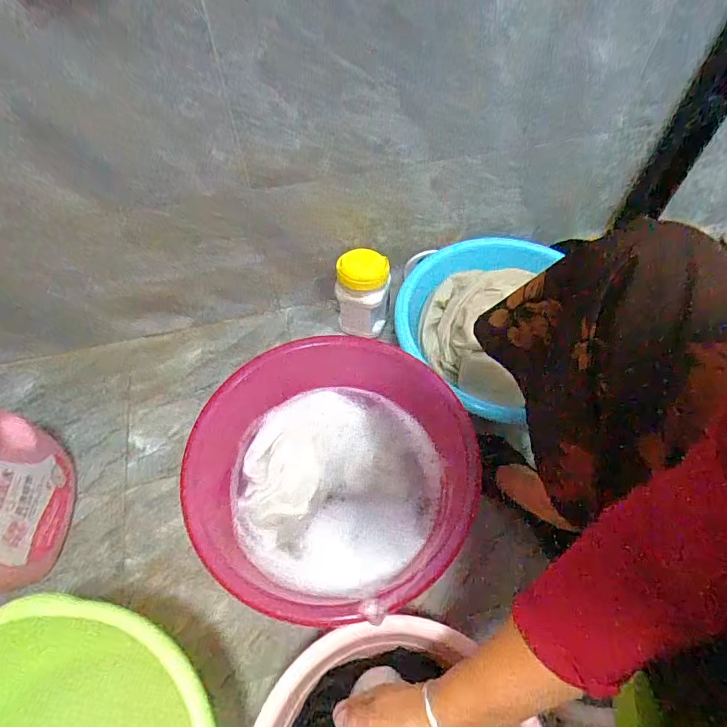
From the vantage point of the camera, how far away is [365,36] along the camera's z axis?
1.466 feet

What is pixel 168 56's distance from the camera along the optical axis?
0.511m

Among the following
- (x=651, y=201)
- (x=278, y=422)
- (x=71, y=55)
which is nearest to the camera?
(x=71, y=55)

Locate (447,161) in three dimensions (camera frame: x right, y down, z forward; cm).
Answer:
(13.4, -32.0, 71.6)

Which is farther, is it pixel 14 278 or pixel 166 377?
pixel 166 377

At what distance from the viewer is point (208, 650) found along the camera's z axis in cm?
59.9

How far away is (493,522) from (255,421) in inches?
14.92

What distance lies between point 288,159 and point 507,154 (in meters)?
0.355

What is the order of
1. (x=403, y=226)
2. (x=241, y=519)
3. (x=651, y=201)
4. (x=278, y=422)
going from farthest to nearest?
(x=651, y=201)
(x=403, y=226)
(x=278, y=422)
(x=241, y=519)

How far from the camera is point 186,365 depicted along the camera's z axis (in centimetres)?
83.8

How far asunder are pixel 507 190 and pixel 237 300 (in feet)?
1.744

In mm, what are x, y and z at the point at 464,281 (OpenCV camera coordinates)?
(185, -150, 824)

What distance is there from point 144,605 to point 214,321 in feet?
1.583

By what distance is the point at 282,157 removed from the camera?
2.101ft

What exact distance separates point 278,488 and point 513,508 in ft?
1.085

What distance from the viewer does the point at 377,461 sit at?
687 millimetres

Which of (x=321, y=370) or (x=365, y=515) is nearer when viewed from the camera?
(x=365, y=515)

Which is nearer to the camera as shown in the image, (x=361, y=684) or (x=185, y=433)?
(x=361, y=684)

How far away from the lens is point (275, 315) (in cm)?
88.6

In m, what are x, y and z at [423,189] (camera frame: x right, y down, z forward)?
(0.100, -0.289, 0.746)

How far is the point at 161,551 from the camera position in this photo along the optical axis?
2.181ft

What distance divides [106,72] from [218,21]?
151 mm

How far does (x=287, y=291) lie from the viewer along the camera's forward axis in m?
0.864
